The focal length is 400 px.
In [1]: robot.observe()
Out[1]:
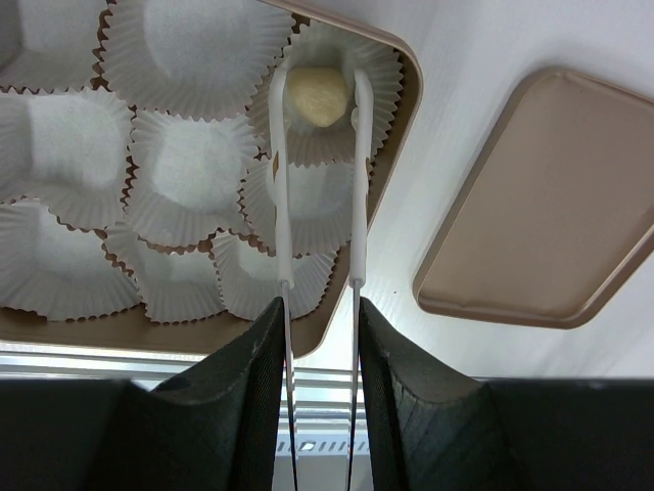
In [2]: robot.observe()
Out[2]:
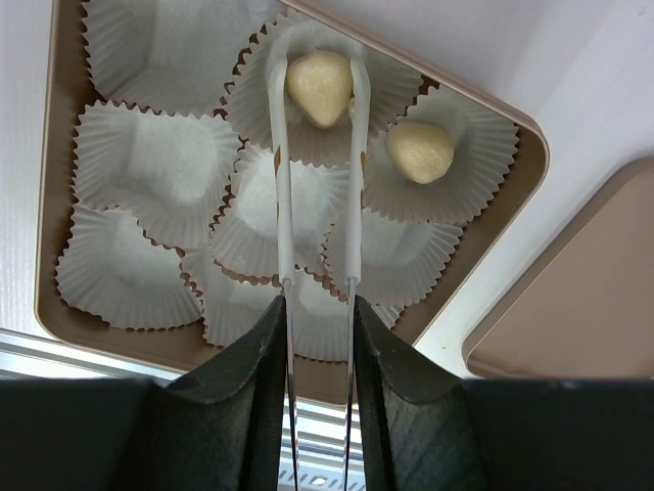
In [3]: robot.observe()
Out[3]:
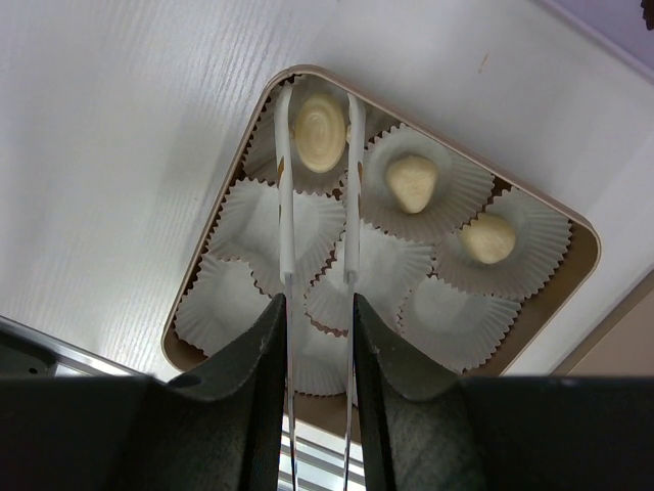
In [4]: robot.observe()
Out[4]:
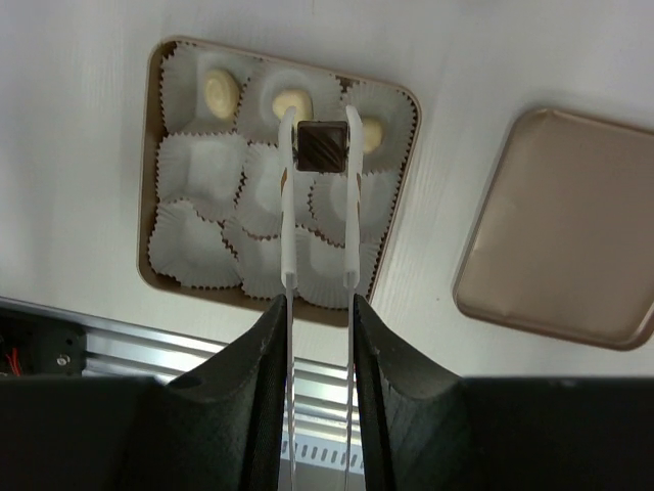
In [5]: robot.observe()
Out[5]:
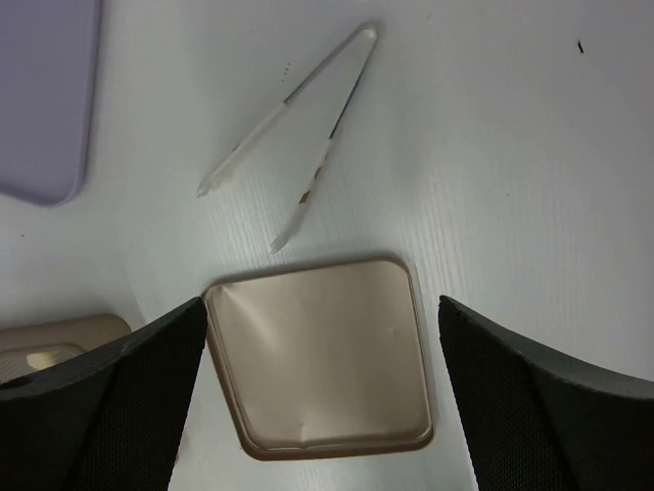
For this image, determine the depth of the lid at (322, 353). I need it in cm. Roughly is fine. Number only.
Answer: 35
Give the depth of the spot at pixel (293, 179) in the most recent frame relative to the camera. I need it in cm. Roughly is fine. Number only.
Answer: 31
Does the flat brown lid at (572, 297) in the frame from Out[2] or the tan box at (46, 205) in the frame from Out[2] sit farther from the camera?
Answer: flat brown lid
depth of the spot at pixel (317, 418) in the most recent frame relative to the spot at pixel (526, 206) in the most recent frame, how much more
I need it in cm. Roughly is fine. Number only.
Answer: 8
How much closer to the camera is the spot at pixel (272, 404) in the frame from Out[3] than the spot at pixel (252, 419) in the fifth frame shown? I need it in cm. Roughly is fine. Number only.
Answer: 29
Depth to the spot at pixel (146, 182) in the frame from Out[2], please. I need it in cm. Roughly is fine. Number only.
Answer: 21
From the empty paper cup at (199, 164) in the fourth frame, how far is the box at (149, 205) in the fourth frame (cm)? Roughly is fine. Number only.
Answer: 5
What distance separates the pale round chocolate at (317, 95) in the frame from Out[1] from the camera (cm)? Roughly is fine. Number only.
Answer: 20
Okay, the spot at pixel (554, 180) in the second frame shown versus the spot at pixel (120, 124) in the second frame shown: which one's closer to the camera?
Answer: spot at pixel (120, 124) in the second frame shown
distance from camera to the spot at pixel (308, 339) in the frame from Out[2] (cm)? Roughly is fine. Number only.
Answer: 25
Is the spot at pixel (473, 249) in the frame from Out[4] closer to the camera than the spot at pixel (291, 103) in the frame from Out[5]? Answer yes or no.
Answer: No.
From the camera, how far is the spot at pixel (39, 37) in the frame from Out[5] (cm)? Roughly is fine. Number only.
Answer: 31
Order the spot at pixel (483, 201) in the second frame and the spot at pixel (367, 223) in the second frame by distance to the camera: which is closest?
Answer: spot at pixel (483, 201) in the second frame
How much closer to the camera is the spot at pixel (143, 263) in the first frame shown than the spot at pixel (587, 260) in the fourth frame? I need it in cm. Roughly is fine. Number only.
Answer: 12
